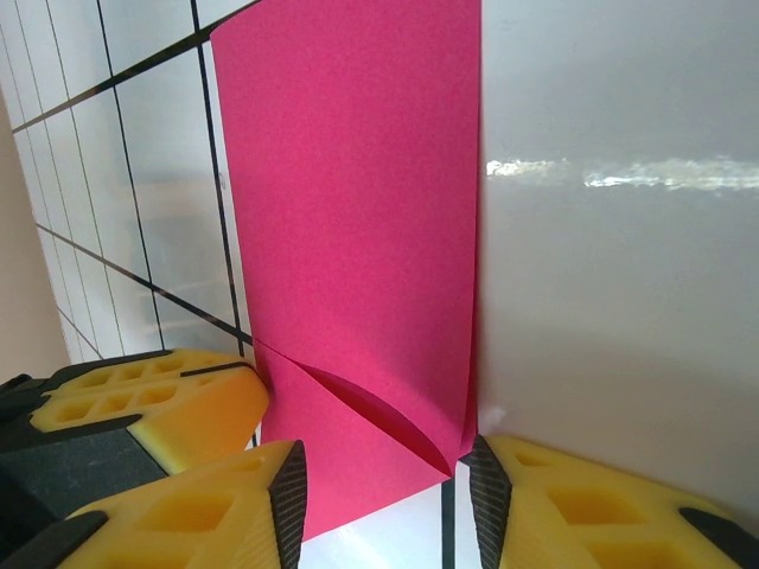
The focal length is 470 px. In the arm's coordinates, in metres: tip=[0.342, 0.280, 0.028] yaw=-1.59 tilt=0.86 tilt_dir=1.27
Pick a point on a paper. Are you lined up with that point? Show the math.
Paper: at (349, 97)
Going straight down, the gripper lands at: (434, 436)
Error right in the image ≈ -0.025 m
Error up in the image ≈ 0.072 m
Image right, in the arm's axes = (cos(yaw), sin(yaw)) = (cos(-1.59), sin(-1.59)) = (-0.019, -1.000)
Image up, in the arm's axes = (-sin(yaw), cos(yaw)) = (1.000, -0.019)
Move = error right * image right + error up * image up = -0.025 * (-0.019, -1.000) + 0.072 * (1.000, -0.019) = (0.072, 0.024) m
Target = tip + move = (0.342, 0.280) + (0.072, 0.024) = (0.414, 0.304) m
Distance to move = sqrt(0.072^2 + 0.024^2) = 0.076 m
Lined up (within 0.02 m)? 0.076 >= 0.02, so no
